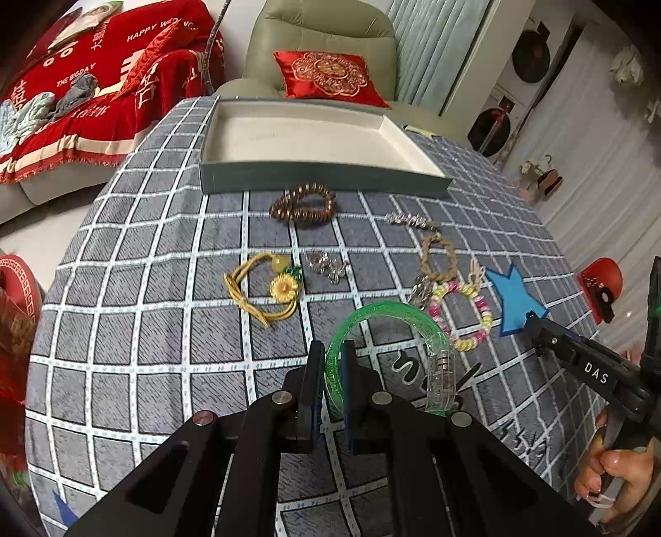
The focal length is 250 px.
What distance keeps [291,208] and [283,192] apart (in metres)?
0.036

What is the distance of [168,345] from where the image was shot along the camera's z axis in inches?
5.07

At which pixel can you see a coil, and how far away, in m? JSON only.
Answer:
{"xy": [304, 205], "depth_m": 0.227}

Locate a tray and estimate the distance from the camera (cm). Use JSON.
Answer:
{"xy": [322, 180], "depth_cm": 23.5}

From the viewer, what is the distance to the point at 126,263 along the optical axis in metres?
0.149

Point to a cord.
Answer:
(265, 289)

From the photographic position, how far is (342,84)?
0.750 metres

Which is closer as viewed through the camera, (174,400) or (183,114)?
(174,400)

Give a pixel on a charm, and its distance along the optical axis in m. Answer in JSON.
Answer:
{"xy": [326, 264], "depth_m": 0.192}

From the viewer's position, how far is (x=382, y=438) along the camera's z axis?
6.4 centimetres

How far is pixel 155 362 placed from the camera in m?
0.121

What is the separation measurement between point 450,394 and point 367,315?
6.9 cm

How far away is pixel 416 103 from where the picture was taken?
41.33 inches

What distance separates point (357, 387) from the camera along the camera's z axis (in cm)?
8.2

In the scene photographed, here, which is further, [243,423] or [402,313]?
[402,313]

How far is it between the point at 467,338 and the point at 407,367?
6.7 cm

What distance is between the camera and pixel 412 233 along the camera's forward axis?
245 mm

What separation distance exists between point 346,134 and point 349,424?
0.387 metres

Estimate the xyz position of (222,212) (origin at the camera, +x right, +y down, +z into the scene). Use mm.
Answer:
(-95, -60, 199)

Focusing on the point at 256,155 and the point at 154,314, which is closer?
the point at 154,314

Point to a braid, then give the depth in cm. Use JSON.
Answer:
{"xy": [440, 258], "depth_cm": 23.5}

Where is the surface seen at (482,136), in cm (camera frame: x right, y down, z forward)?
(104.6, -102.5, 134.7)
